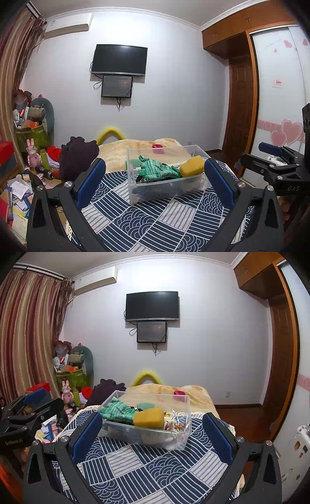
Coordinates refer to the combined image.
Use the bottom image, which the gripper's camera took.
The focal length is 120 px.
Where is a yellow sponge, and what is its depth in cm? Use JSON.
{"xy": [149, 417], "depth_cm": 24.5}
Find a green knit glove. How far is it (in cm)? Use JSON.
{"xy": [118, 412], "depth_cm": 29.2}
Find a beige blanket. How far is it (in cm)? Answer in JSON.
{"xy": [194, 395], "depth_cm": 84.7}
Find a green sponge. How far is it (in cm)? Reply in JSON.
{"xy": [145, 406], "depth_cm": 40.3}
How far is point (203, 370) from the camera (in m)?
1.586
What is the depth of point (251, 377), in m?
1.474
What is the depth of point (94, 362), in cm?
177.9
